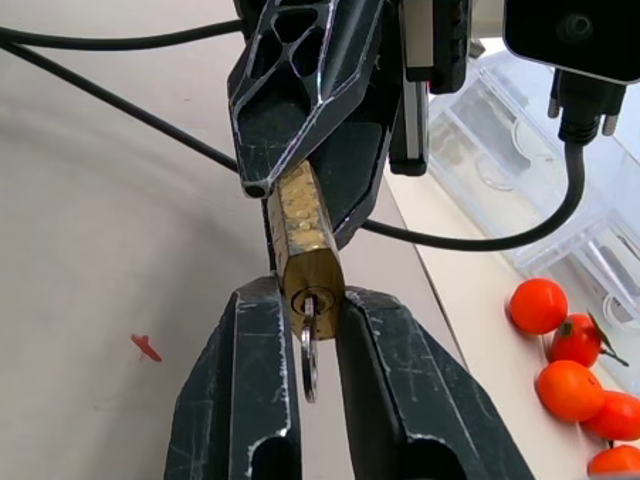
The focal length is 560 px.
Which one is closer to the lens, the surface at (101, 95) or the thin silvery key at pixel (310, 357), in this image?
thin silvery key at pixel (310, 357)

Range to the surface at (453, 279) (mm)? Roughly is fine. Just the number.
437

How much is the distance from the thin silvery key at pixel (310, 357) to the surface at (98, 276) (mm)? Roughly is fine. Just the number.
163

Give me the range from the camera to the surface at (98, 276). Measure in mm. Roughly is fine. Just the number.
226

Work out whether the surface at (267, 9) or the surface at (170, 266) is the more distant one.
surface at (170, 266)

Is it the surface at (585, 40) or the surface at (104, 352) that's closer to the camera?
surface at (585, 40)

